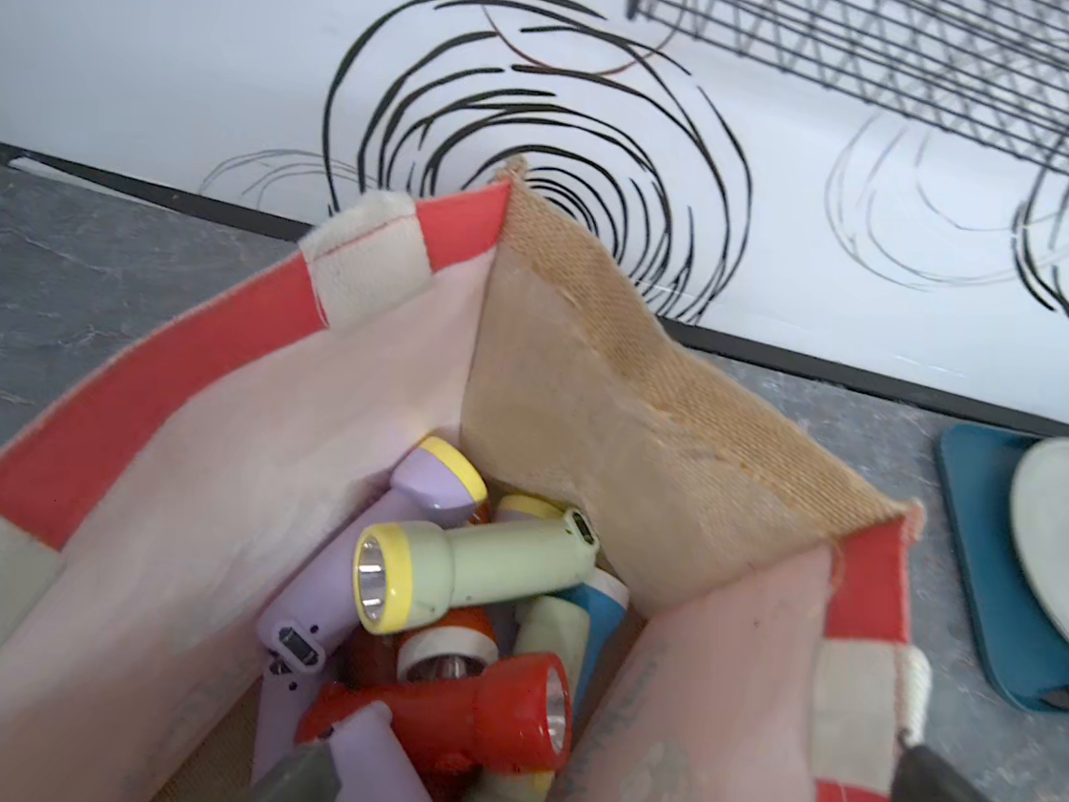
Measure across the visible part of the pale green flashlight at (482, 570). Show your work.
Actual size ≈ 12.0 cm
Edges: (354, 581), (593, 562)
Apparent size = √((593 − 354)² + (581 − 562)²) = 240 px
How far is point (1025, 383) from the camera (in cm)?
59.7
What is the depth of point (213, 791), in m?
0.308
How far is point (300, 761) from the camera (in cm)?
8.6
